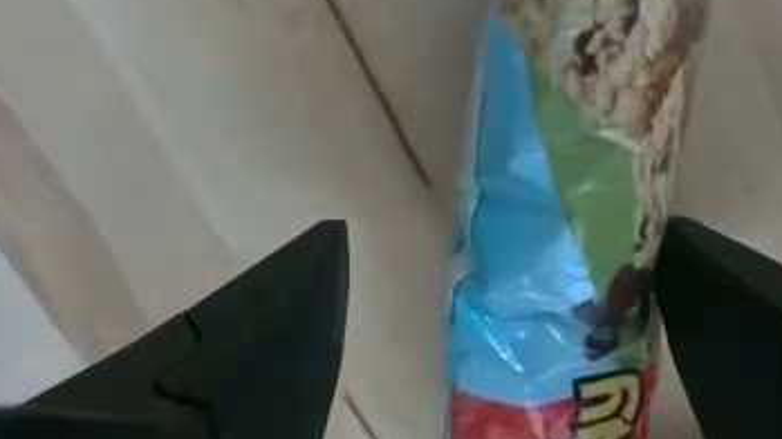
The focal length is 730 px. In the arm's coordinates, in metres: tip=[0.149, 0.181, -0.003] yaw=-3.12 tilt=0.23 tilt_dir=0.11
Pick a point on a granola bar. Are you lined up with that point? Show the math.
Granola bar: at (570, 160)
Going straight down, the gripper lands at: (517, 253)
Offset right in the picture ≈ 0.008 m
Offset up in the picture ≈ 0.025 m
Picture right, in the arm's axes = (cos(yaw), sin(yaw)) = (cos(-3.12), sin(-3.12)) = (-1.000, -0.022)
Picture up, in the arm's axes = (-sin(yaw), cos(yaw)) = (0.022, -1.000)
Move = offset right × picture right + offset up × picture up = 0.008 × (-1.000, -0.022) + 0.025 × (0.022, -1.000) = (-0.007, -0.025) m
New position = tip + move = (0.149, 0.181) + (-0.007, -0.025) = (0.142, 0.156) m
Distance to move = √((-0.007)² + (-0.025)²) = 0.026 m
Lined up (within 0.02 m)? 0.026 ≥ 0.02, so no
